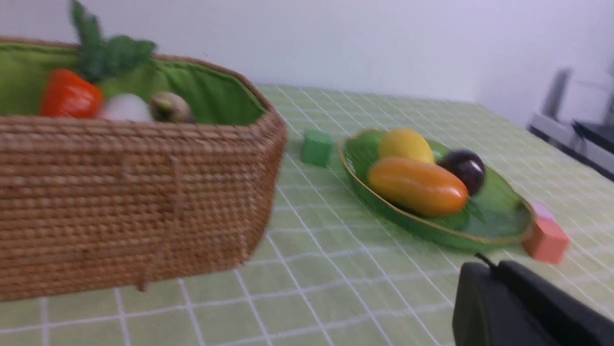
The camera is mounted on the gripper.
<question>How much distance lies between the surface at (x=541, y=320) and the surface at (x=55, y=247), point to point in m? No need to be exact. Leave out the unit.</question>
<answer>0.30</answer>
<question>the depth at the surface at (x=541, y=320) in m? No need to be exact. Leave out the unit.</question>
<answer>0.09</answer>
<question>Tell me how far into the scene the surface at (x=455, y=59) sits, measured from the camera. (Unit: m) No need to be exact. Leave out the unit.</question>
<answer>0.94</answer>
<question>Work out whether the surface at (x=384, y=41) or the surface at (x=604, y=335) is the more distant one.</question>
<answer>surface at (x=384, y=41)</answer>
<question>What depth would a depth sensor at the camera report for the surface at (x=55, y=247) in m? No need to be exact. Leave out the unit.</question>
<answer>0.30</answer>
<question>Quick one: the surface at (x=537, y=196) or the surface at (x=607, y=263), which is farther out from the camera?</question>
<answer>surface at (x=537, y=196)</answer>
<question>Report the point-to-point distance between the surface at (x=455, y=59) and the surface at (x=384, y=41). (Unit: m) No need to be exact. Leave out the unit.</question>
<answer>0.18</answer>
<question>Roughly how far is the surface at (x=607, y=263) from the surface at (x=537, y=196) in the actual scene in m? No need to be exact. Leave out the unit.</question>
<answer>0.16</answer>
